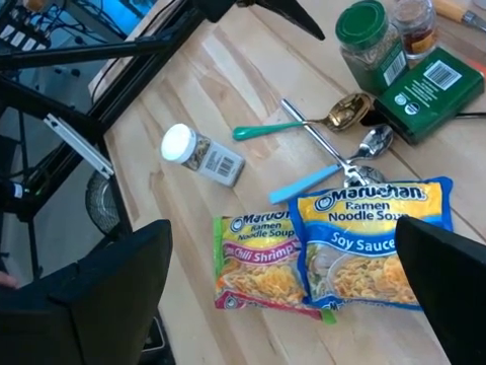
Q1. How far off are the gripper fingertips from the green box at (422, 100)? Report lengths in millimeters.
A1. 266 mm

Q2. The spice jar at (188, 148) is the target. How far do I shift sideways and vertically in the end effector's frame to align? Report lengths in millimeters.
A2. left 91 mm / down 40 mm

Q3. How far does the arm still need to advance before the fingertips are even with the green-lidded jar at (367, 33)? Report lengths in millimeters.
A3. 211 mm

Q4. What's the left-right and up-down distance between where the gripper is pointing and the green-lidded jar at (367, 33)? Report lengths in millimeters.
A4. right 80 mm / up 74 mm

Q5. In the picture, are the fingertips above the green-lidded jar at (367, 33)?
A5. no

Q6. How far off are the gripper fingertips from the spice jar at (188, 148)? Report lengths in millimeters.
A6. 276 mm

